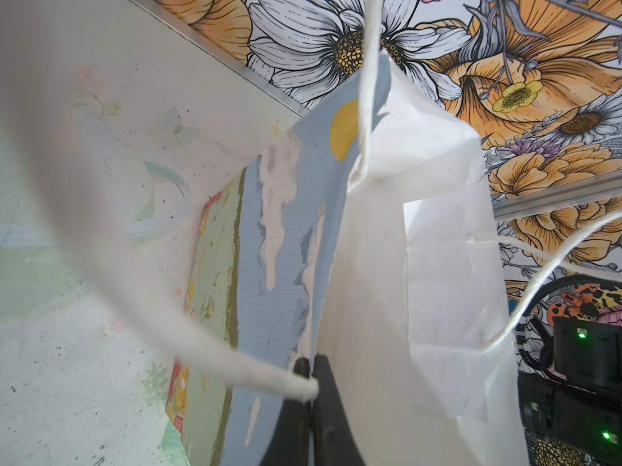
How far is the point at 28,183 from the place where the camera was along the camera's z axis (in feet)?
0.775

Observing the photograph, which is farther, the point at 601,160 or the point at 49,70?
the point at 601,160

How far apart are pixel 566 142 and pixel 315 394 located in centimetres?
67.0

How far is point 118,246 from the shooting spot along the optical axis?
0.268 metres

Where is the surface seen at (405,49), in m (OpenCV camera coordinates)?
(0.138, -0.250, 0.372)

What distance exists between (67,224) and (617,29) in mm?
660

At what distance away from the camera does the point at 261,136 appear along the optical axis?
39.9 cm

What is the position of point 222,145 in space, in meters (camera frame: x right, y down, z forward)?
(-0.121, -0.113, 0.358)

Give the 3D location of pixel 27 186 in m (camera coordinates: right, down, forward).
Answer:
(-0.255, -0.039, 0.236)

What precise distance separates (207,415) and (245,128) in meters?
0.334

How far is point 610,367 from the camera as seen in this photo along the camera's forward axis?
253 millimetres

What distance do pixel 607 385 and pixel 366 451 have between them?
0.252 meters

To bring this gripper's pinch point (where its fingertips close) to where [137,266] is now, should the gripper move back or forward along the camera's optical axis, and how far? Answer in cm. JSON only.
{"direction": "forward", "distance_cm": 17.8}

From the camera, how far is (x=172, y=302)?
28.4 cm

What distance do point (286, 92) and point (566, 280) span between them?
0.705 m

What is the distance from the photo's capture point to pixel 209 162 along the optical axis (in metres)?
0.342

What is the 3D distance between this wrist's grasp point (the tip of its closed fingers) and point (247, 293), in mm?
68

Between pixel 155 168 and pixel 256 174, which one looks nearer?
pixel 256 174

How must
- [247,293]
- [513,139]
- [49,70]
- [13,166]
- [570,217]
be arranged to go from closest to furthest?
[247,293] < [13,166] < [49,70] < [513,139] < [570,217]

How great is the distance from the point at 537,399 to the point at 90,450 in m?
0.443

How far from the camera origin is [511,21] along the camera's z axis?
32.5cm

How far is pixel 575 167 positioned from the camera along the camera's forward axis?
54.8 centimetres

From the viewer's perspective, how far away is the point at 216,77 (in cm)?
37.3

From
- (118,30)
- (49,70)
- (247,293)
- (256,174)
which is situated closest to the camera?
(247,293)

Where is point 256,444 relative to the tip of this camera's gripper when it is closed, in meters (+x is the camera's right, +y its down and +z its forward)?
(-0.022, 0.035, 0.016)

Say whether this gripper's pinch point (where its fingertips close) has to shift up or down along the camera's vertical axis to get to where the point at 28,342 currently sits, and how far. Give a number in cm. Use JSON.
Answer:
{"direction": "down", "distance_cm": 3.7}

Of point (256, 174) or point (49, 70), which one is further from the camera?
point (49, 70)
